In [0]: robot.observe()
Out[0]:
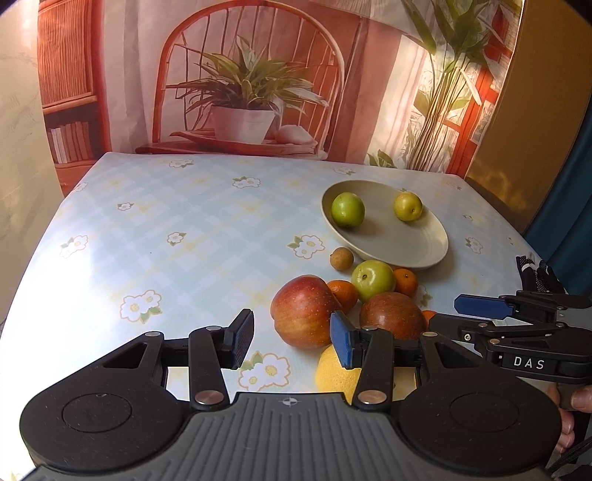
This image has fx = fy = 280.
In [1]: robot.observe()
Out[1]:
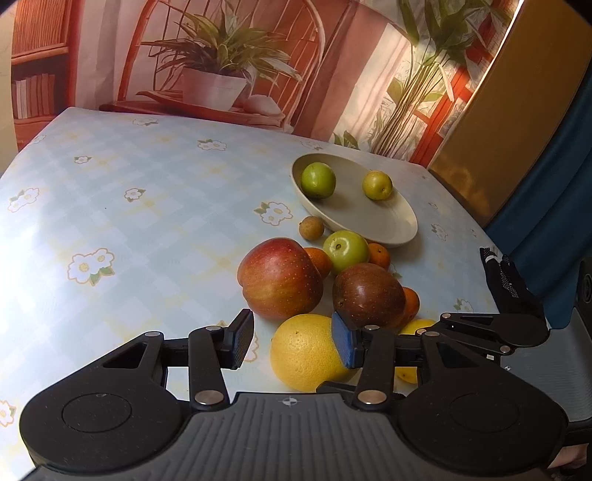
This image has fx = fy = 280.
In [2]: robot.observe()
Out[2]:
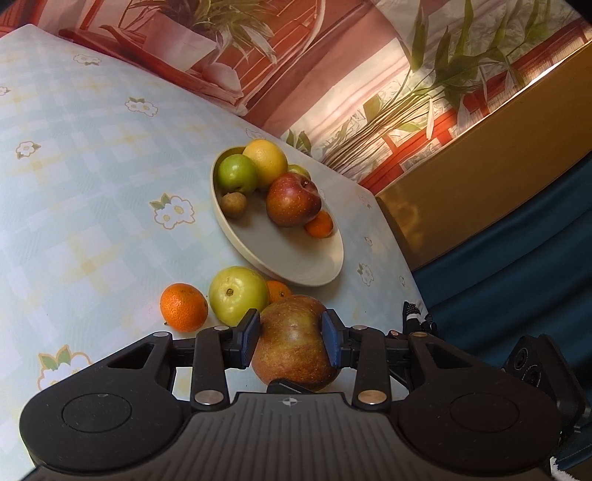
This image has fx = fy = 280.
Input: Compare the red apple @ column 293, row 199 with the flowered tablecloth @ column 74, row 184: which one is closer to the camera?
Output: flowered tablecloth
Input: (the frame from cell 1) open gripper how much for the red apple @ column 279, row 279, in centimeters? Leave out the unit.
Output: 6.8
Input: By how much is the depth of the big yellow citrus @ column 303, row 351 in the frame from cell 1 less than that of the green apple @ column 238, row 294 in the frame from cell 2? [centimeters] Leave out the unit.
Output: 3.0
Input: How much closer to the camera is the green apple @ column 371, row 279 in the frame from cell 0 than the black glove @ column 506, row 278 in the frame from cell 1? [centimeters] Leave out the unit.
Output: 12.5
